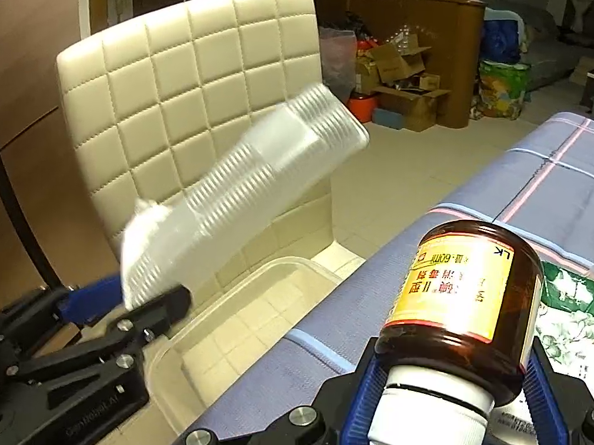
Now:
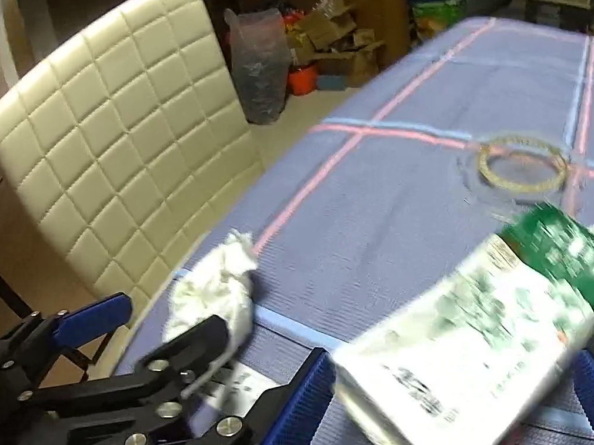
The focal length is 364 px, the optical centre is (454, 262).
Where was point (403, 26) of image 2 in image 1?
[468, 80]
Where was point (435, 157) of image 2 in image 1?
hidden
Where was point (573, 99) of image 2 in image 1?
out of view
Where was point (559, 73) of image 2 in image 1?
out of view
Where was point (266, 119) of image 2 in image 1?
hidden
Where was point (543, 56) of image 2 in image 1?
out of view
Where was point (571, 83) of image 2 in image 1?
out of view
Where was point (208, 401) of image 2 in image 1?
out of view
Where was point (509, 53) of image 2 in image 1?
out of view
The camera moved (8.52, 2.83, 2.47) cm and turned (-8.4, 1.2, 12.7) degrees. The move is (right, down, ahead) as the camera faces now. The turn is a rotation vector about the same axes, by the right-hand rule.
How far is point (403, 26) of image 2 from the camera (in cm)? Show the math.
Match in image 1: (468, 80)
Lens distortion: too large to triangulate
Depth by eye ≈ 192.4 cm
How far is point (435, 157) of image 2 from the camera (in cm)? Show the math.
Match in image 1: hidden, so can't triangulate
Depth by eye ≈ 23.8 cm
